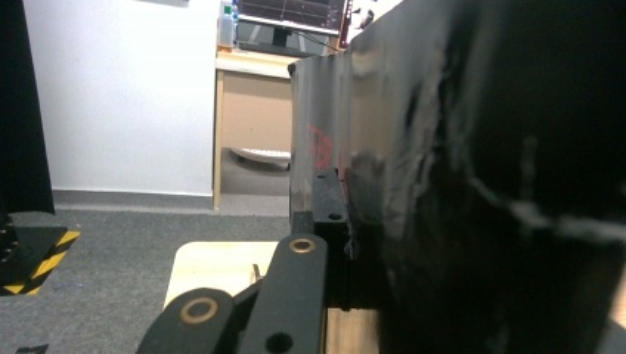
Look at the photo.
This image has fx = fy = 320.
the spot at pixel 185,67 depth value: 4.3 ft.
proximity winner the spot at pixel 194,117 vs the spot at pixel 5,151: The spot at pixel 5,151.
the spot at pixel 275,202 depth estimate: 5.6 ft.
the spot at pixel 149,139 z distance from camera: 4.6 ft.
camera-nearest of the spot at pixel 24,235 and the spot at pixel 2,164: The spot at pixel 2,164.
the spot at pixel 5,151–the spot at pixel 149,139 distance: 1.5 ft.
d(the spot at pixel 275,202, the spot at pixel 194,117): 2.0 ft.
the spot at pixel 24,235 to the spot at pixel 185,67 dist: 2.9 ft.
